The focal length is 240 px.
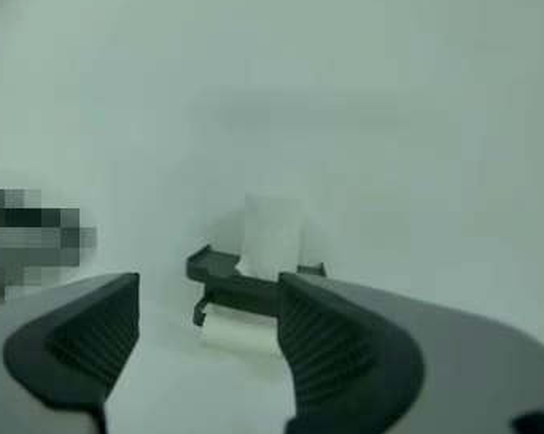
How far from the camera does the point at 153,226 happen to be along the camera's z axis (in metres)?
0.37

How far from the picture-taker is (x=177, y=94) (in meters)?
0.34

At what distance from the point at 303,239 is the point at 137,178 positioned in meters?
0.29

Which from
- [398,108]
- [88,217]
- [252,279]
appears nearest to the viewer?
[252,279]

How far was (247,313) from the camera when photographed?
32.2 centimetres

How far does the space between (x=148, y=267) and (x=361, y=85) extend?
0.45 m

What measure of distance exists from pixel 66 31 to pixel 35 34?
0.19 metres

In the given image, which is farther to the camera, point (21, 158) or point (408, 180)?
point (21, 158)

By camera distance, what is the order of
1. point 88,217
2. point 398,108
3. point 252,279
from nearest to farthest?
point 252,279 < point 398,108 < point 88,217

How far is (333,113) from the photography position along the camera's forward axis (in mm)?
330

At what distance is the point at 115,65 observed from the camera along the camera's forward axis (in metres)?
0.35

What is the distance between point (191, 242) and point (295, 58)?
333 millimetres

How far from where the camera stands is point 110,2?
32.9 centimetres

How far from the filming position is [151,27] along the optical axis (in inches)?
13.07

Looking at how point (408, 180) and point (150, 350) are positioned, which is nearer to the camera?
point (408, 180)

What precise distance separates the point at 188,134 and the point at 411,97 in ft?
1.14

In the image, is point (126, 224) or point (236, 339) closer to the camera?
point (236, 339)

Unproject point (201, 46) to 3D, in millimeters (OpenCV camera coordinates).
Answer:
(-110, -290, 331)

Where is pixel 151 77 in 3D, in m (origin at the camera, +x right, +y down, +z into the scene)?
(-0.210, -0.249, 0.345)

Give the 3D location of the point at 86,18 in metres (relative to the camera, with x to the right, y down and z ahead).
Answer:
(-0.437, -0.477, 0.338)

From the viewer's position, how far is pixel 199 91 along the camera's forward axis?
0.34m

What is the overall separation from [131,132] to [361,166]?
0.39 meters

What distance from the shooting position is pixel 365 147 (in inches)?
13.06
